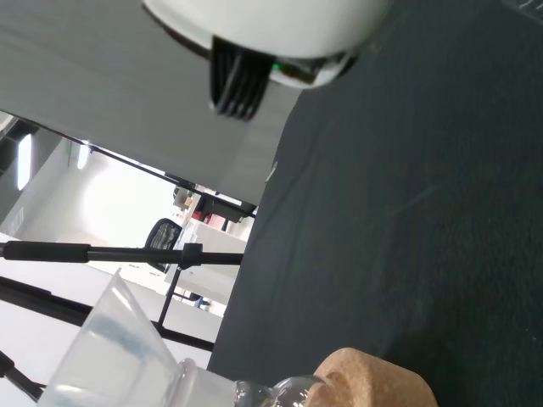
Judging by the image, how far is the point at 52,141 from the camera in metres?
5.926

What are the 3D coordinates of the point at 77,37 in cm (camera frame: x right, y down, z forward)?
(-58.6, -50.0, 156.5)

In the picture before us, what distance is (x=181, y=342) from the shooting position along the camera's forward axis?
110.3 cm

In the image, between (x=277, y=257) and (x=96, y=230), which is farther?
(x=96, y=230)

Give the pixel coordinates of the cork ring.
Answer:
(372, 386)

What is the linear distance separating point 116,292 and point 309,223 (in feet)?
1.047

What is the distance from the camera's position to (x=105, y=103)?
5.936 feet

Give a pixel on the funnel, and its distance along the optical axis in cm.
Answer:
(119, 352), 17.0 cm

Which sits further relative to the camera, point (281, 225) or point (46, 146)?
point (46, 146)

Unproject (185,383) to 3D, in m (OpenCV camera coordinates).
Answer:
(-0.031, 0.064, 0.185)

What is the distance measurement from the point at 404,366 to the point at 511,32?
17.3cm

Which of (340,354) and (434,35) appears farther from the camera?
(434,35)

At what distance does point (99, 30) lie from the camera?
1524 millimetres

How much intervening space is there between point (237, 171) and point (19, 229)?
4331mm

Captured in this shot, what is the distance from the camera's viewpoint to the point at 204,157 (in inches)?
78.12

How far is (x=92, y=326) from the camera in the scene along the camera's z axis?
0.164 meters

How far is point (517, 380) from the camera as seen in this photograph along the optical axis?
16.1 centimetres

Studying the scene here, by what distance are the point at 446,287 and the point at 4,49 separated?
71.32 inches

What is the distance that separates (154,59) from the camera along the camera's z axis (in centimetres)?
158.5
